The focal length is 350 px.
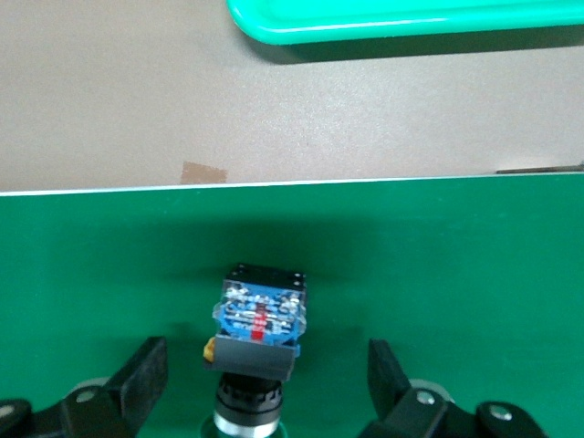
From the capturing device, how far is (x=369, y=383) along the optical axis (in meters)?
0.145

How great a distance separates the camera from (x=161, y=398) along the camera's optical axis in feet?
0.563

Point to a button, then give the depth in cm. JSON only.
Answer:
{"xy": [258, 329], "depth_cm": 13.4}

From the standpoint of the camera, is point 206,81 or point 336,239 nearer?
point 336,239

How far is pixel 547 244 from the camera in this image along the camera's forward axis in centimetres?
15.5

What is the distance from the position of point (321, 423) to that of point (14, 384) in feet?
0.505

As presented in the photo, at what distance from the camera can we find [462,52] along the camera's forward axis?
8.33 inches

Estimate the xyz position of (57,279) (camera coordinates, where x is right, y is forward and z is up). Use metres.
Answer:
(-0.113, 0.168, -0.028)

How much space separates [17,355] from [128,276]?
7.2 centimetres

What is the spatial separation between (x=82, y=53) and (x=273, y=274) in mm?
194

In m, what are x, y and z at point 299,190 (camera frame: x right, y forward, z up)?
(0.002, 0.157, 0.013)

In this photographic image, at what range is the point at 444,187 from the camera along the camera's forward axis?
0.153 meters

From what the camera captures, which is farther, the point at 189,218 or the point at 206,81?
the point at 206,81

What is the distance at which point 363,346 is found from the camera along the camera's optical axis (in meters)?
0.164

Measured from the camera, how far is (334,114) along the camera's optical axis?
0.220 meters

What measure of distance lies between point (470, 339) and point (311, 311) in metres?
0.074

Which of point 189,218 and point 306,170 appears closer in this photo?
point 189,218

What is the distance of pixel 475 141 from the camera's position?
0.715 ft
